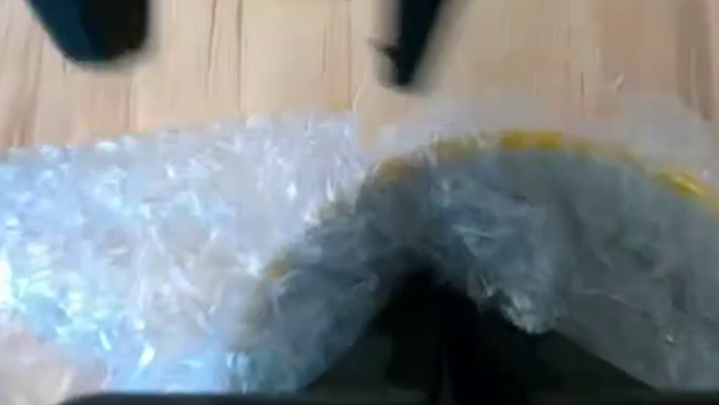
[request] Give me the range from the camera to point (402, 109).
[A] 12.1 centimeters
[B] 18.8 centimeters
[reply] B
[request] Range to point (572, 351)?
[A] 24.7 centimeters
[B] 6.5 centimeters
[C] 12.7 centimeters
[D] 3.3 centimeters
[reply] B
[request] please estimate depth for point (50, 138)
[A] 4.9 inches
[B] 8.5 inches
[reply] B
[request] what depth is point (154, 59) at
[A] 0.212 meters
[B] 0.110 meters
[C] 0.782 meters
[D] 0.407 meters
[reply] A
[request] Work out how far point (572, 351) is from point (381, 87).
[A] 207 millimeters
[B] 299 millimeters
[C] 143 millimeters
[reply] C
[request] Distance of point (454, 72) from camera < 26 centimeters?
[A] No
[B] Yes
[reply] B
